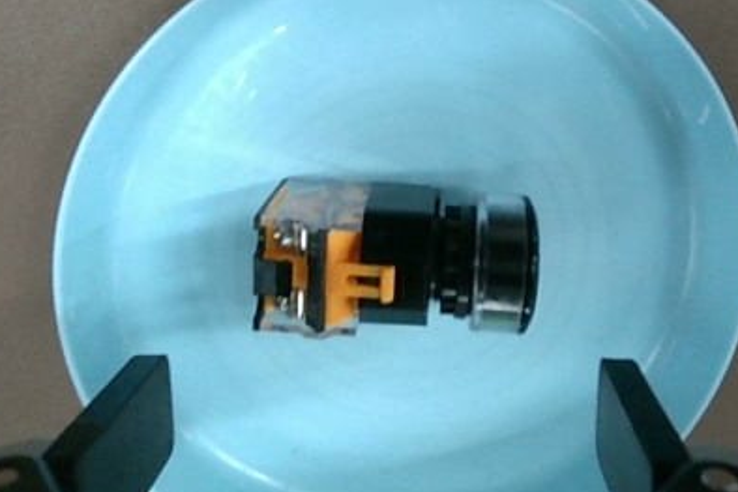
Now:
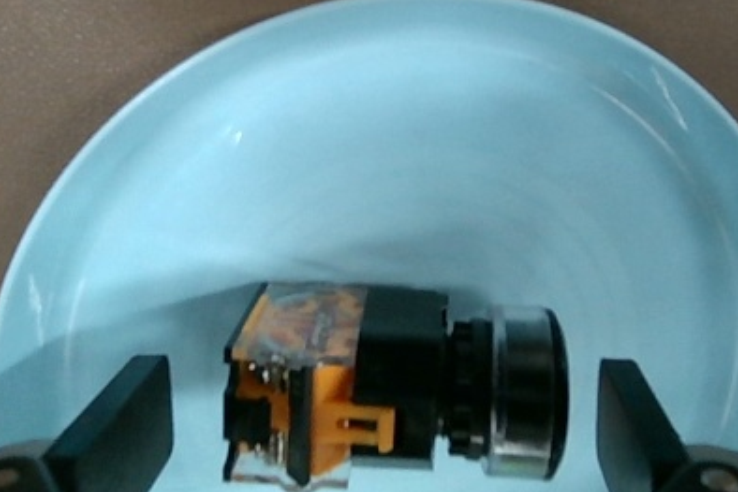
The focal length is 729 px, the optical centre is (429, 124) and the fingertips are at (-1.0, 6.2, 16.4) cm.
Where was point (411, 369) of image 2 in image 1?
[408, 236]
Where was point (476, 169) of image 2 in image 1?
[466, 84]
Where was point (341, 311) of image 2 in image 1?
[350, 197]
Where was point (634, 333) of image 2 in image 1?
[601, 226]
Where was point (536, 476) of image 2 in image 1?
[511, 330]
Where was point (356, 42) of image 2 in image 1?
out of view
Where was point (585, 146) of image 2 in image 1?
[559, 64]
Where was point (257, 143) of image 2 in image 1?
[276, 59]
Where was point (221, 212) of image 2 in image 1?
[247, 118]
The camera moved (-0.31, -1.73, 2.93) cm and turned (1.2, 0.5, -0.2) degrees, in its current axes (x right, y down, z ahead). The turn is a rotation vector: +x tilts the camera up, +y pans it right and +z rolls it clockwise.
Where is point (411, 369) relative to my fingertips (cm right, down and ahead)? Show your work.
Match in image 1: (408, 236)
Lens distortion: small
With the camera's turn undone = (408, 236) rotated by (-1.2, -0.5, 0.2) degrees = (401, 252)
Disparity in y = 252 - 369 = -117 px
Pixels from centre = 252 - 124 = 128 px
Depth = (focal length * move down - pixels from centre * move ahead) / disparity = (729 * (-1.73) - 128 * 2.93) / (-117) = (-1261.17 - 375.04) / (-117) = -1636.21 / (-117) = 14.0 cm
Right of the camera = (x - centre x) * depth / focal length = (411 - 429) * 14.0 / 729 = -0.3 cm
Down from the camera = (y - centre y) * depth / focal length = (369 - 124) * 14.0 / 729 = 4.7 cm
From the fingertips = (right, down, depth) - fingertips = (-0.3, 4.7, 14.0) - (-1.0, 6.2, 16.4) = (0.7, -1.5, -2.4) cm
Between the fingers? maybe
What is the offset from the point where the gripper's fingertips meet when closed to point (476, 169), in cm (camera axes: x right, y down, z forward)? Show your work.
Match in image 1: (466, 84)
Lens distortion: small
With the camera's turn undone = (466, 84) rotated by (-1.2, -0.5, 0.2) degrees = (460, 99)
Disparity in y = 99 - 169 = -70 px
Pixels from centre = 99 - 124 = -25 px
Depth = (focal length * move down - pixels from centre * move ahead) / disparity = (729 * (-1.73) - (-25) * 2.93) / (-70) = (-1261.17 - (-73.25)) / (-70) = -1187.92 / (-70) = 17.0 cm
Right of the camera = (x - centre x) * depth / focal length = (476 - 429) * 17.0 / 729 = 1.1 cm
Down from the camera = (y - centre y) * depth / focal length = (169 - 124) * 17.0 / 729 = 1.0 cm
From the fingertips = (right, down, depth) - fingertips = (1.1, 1.0, 17.0) - (-1.0, 6.2, 16.4) = (2.1, -5.2, 0.6) cm
Between the fingers? no
